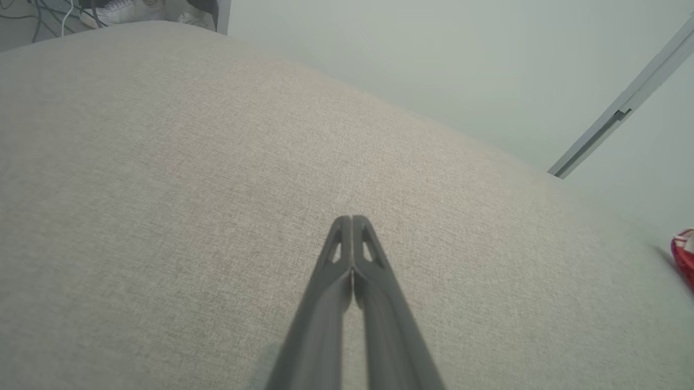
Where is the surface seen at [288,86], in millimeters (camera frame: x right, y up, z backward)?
(-73, 134, -359)

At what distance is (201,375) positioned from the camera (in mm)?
146

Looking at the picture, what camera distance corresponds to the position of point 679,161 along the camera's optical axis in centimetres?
71.0

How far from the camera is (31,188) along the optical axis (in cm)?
16.6

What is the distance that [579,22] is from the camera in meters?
0.560

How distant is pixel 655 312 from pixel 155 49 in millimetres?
615

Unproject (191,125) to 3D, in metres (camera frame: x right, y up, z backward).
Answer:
(-0.131, 0.058, -0.244)

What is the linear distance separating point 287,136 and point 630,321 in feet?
1.210

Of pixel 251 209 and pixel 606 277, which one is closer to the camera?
pixel 251 209

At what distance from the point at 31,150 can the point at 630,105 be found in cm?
101.7

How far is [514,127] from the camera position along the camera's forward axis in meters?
0.732

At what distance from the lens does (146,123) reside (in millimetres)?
230

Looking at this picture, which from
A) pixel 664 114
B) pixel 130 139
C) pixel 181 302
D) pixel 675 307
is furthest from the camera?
pixel 664 114

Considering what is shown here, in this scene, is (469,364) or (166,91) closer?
(469,364)

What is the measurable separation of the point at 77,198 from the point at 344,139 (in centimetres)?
21.6

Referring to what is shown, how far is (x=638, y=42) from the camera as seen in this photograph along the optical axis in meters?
0.564

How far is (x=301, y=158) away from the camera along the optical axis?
10.27 inches

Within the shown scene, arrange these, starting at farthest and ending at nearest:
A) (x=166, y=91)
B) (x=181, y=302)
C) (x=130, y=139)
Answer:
1. (x=166, y=91)
2. (x=130, y=139)
3. (x=181, y=302)

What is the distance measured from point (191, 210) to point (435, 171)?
9.50 inches

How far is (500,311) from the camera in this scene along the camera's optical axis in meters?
0.218

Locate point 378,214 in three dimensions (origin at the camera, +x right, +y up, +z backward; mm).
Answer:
(26, -17, -242)

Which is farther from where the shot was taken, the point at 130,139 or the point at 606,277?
the point at 606,277

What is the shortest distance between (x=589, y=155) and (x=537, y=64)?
322 millimetres
